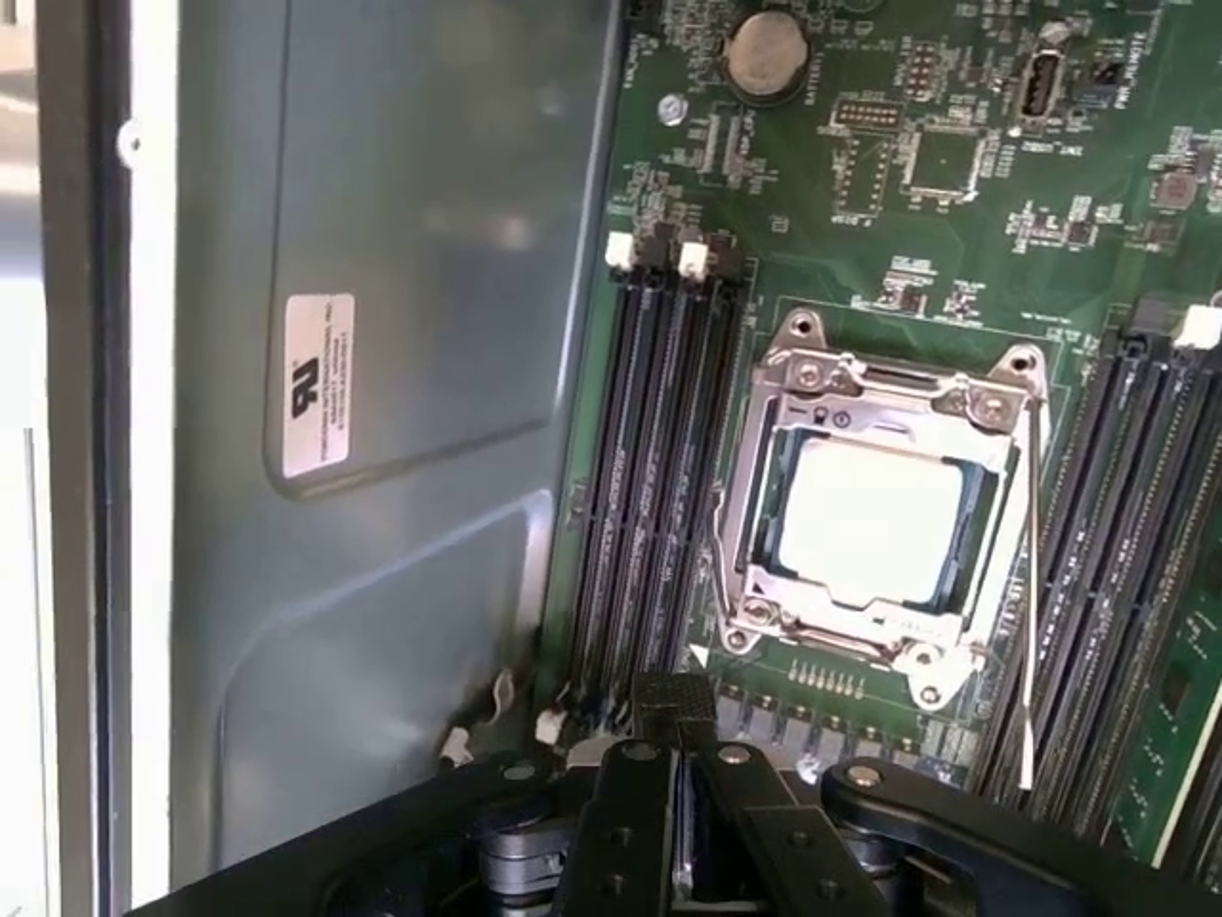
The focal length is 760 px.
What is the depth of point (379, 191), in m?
0.129
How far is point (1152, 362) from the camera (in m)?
0.175
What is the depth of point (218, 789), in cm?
12.7
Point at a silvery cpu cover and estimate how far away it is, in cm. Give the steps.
Pixel: (888, 392)
Opposite edges: (737, 454), (1020, 540)
Size in the image = √((1020 − 737)² + (540 − 454)²) = 296 px
Real size ≈ 7.7 cm
Depth = focal length × real size ÷ size in the image = 760 × 7.7 ÷ 296 = 19.8 cm
